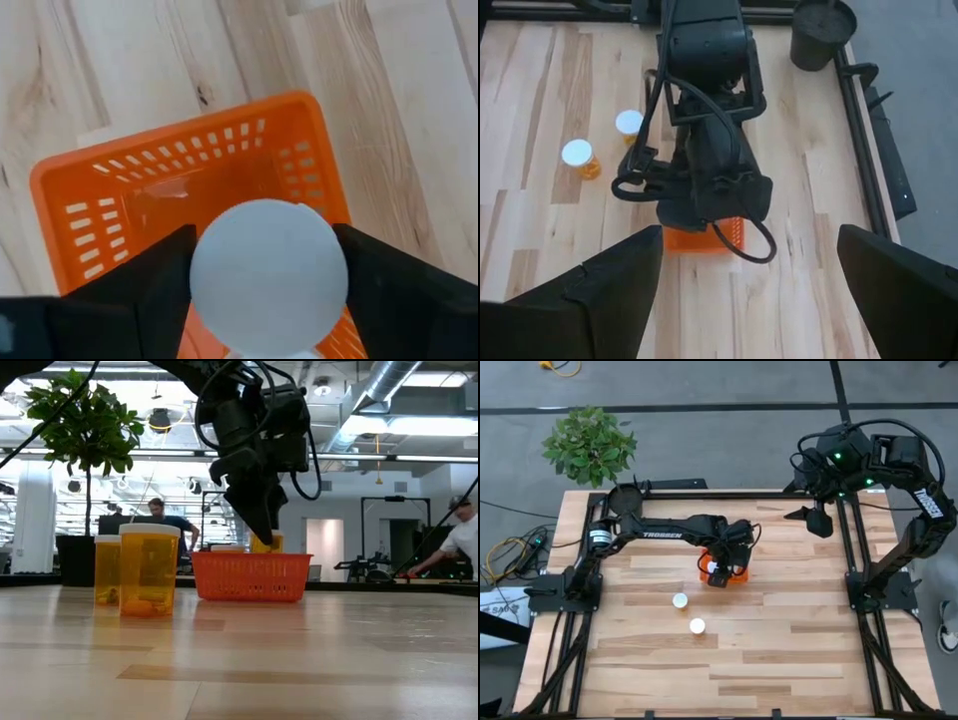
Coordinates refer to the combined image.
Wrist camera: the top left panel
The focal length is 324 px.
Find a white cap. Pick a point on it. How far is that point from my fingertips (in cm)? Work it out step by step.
Where the fingertips would meet: pixel (268, 239), depth: about 11.0 cm
White cap: pixel (268, 265), depth: about 7.8 cm
Ahead = object depth - fingertip depth = 7.8 - 11.0 = -3.2 cm
Right of the fingertips: about -0.3 cm
Down from the fingertips: about 0.1 cm
Total distance = sqrt(ahead^2 + right^2 + down^2) = sqrt((-3.2)^2 + (-0.3)^2 + 0.1^2) = 3.2 cm
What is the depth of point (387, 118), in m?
0.178
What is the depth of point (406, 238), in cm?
17.8
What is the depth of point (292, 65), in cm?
17.7
